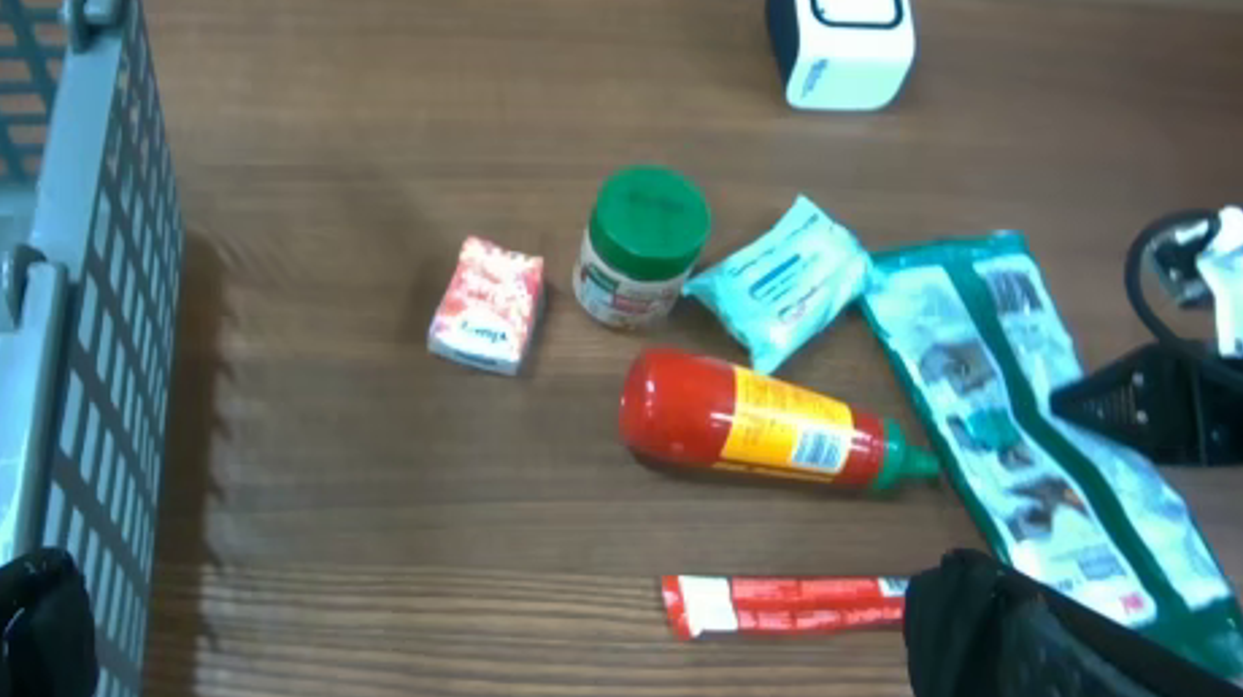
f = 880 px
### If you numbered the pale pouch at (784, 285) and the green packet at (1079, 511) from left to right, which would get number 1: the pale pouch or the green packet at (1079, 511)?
The pale pouch.

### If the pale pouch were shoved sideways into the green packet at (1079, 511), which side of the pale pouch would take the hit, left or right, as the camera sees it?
Right.

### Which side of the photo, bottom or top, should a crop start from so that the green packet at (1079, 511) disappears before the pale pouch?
Bottom.

